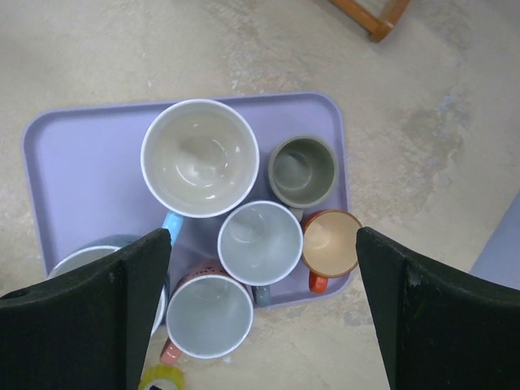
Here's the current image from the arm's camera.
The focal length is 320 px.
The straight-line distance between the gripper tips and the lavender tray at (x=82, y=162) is 0.238 meters.
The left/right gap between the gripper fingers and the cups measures 0.063 meters left.
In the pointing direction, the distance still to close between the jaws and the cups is 0.149 meters.
